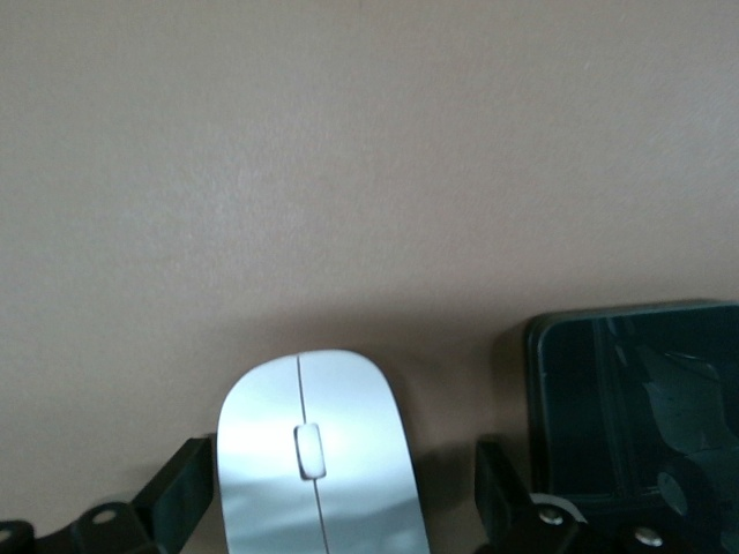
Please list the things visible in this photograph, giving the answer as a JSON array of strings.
["white computer mouse", "glossy black object with rounded corners", "black gripper fingers", "plain beige-brown surface"]

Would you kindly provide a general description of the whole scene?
A white computer mouse with a scroll wheel lies on a plain beige-brown surface, between two black gripper fingers. At the lower right is a glossy black object with rounded corners, whose surface shows reflections. Most of the upper part of the view is empty.

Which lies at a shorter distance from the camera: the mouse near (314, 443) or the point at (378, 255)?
the mouse near (314, 443)

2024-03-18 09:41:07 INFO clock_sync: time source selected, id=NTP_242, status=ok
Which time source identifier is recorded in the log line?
NTP_242

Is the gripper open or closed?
The gripper is open.

